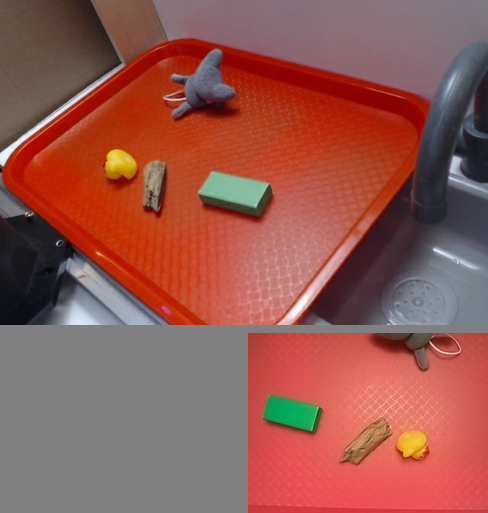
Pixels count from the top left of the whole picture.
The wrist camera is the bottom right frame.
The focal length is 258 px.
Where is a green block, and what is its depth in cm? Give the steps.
Pixel: (293, 413)
Edges: (264, 406), (318, 420)
Span in the image = sqrt((318 - 264)**2 + (420 - 406)**2) = 56 px
Actual span ~ 6.6 cm
Distance = focal length * actual span / span in the image = 258 * 6.6 / 56 = 30.4 cm
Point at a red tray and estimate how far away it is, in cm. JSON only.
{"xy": [370, 510], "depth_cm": 29.0}
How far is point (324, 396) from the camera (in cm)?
30.4
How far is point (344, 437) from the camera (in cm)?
29.9
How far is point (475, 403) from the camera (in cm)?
29.9
